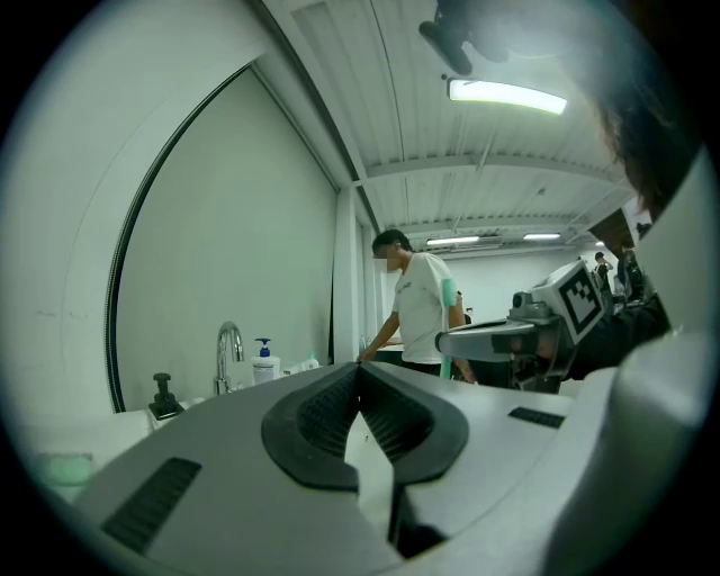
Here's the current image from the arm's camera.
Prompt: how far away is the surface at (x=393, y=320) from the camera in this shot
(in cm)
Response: 110.2 cm

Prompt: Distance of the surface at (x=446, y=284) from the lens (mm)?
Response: 182 mm

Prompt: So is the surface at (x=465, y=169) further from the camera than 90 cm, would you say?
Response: Yes

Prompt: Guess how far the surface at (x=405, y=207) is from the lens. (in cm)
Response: 275.5 cm

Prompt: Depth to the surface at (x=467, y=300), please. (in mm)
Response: 3727 mm

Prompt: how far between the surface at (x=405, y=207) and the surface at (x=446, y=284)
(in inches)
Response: 117.5 in

